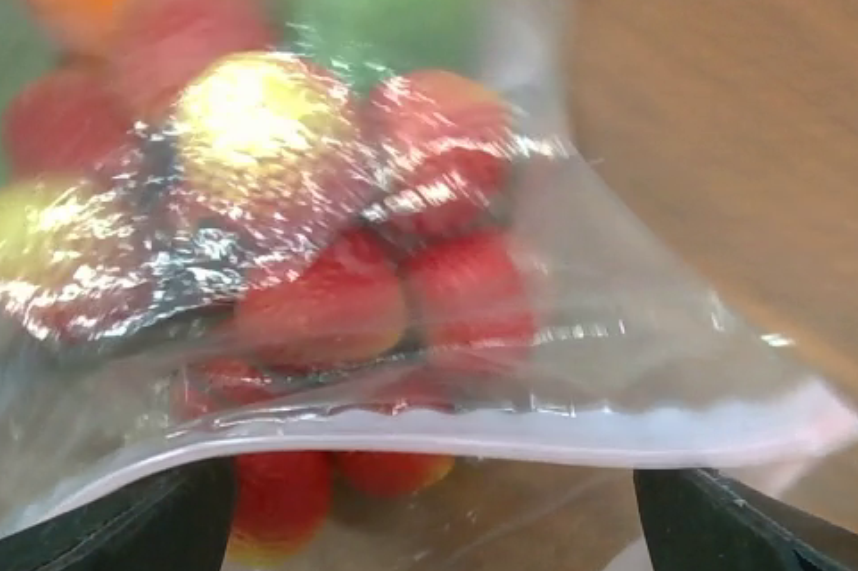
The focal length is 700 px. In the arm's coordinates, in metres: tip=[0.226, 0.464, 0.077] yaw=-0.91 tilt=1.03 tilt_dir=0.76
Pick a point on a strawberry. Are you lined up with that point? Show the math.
Strawberry: at (468, 289)
Where the gripper would land if lowered straight down: (434, 457)
Gap right in the picture ≈ 0.006 m
Gap up in the picture ≈ 0.039 m
Picture right, in the arm's axes = (cos(yaw), sin(yaw)) = (cos(-0.91), sin(-0.91)) = (0.614, -0.790)
Picture up, in the arm's axes = (-sin(yaw), cos(yaw)) = (0.790, 0.614)
Move = gap right × picture right + gap up × picture up = 0.006 × (0.614, -0.790) + 0.039 × (0.790, 0.614) = (0.034, 0.019) m
New position = tip + move = (0.226, 0.464) + (0.034, 0.019) = (0.260, 0.483) m
Length of the move = √(0.034² + 0.019²) = 0.039 m
Lined up (within 0.02 m)? 0.039 ≥ 0.02, so no
